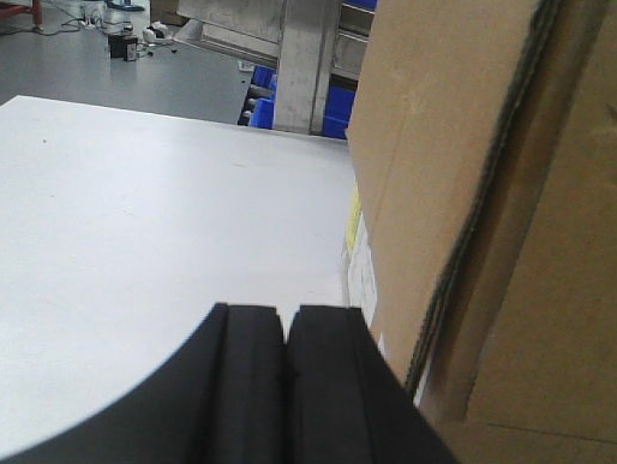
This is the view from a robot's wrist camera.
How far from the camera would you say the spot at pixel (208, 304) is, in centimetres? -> 40.1 centimetres.
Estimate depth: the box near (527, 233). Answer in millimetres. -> 142 millimetres.
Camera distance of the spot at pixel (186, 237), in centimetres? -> 47.4 centimetres.
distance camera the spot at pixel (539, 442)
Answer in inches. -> 7.0 inches.
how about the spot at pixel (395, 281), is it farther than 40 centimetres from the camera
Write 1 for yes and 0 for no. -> 0
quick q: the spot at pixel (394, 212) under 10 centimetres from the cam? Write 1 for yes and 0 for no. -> 0
